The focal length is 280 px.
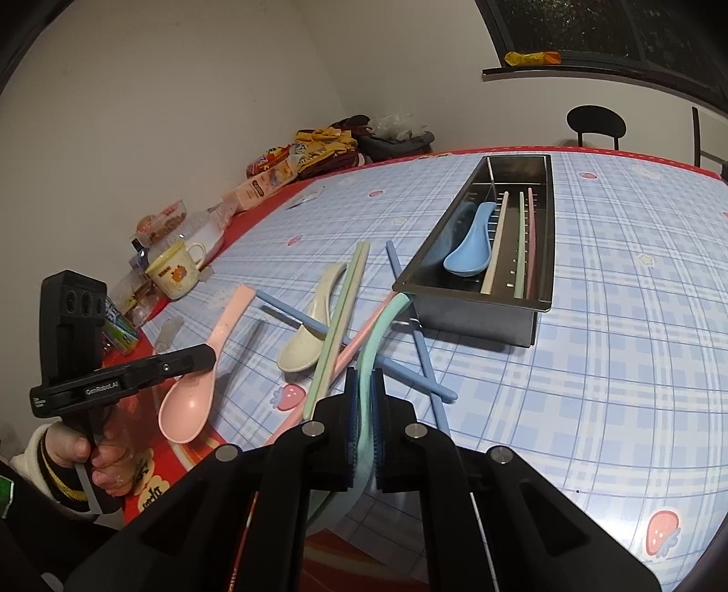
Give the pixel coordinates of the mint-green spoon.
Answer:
[379,324]

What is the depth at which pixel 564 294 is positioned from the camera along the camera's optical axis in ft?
0.539

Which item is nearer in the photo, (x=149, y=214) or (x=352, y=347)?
(x=352, y=347)

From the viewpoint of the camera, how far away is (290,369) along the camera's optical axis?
0.608 ft

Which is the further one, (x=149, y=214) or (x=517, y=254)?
(x=149, y=214)

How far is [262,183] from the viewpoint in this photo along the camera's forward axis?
0.834 meters

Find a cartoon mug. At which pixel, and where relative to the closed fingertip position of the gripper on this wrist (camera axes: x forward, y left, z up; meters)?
(174, 273), offset (0.298, 0.343, 0.090)

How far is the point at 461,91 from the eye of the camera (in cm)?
91.4

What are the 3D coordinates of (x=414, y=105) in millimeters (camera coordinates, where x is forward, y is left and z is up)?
(1068, -247, 932)

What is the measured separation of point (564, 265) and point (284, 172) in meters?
0.930

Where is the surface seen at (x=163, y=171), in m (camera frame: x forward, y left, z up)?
(0.662, 0.644, 0.425)

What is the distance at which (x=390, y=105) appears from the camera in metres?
1.123

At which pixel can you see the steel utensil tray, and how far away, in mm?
(473,314), 156 mm

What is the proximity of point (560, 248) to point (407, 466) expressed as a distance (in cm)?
22.7

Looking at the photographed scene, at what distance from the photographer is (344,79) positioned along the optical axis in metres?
1.106

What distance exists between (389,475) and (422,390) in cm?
9.7

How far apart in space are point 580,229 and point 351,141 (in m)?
1.003

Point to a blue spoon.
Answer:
[468, 246]

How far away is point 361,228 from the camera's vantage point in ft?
1.201

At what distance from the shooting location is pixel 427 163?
0.508 m

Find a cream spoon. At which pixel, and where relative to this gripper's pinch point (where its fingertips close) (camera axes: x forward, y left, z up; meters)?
[307,334], offset (0.088, 0.044, 0.011)

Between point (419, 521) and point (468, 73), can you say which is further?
point (468, 73)
